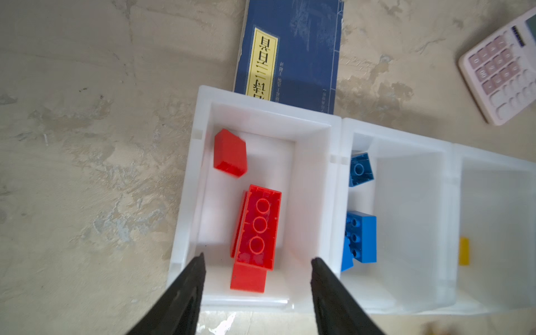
Prompt: What's the depth of the small blue lego @ (361, 176) in this frame? Answer in centimetres. No need to be exact. Return JSON.
Response: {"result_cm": 23}

Prompt: left or right to line up w/ the small blue lego @ (361, 176)? Return JSON.
Response: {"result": "right"}

Prompt: Does the blue brick @ (349, 256) sit on the left-hand side of the gripper in this picture? Return JSON.
Response: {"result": false}

Prompt: Measured only along the gripper's pointing direction, how far away from the fingertips is the blue brick @ (349, 256)? Answer in centimetres. No need to be exact. Return JSON.
Response: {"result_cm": 8}

